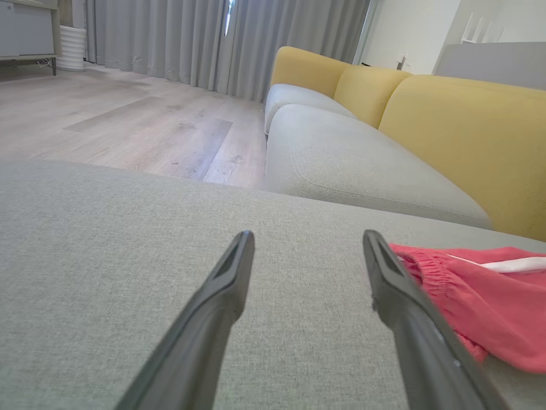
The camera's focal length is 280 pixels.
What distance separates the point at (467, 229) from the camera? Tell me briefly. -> I'd say 45 cm.
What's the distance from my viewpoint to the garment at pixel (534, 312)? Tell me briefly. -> It's 20 cm away.
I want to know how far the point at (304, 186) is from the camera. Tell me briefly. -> The depth is 61 cm.
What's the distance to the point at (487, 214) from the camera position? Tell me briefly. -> About 73 cm.
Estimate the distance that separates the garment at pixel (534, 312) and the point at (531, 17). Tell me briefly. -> Around 186 cm, point to point.
